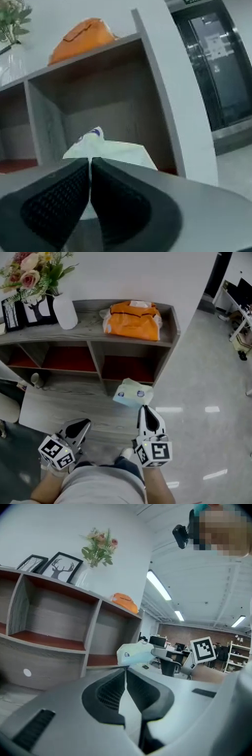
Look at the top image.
The distance separating the surface at (x=120, y=43) and the pack near (x=112, y=151) is roughly 190 millimeters.
The distance separating the surface at (x=171, y=64) and the surface at (x=142, y=128) is roughly 165 millimeters.
The distance separating the surface at (x=152, y=50) and the surface at (x=220, y=50) is roughly 3477 millimeters.
The distance separating the surface at (x=41, y=28) and the surface at (x=218, y=72) is roughly 3385 millimeters.
For the pack near (x=112, y=151) versus the surface at (x=41, y=28), closer to the camera is the pack near (x=112, y=151).
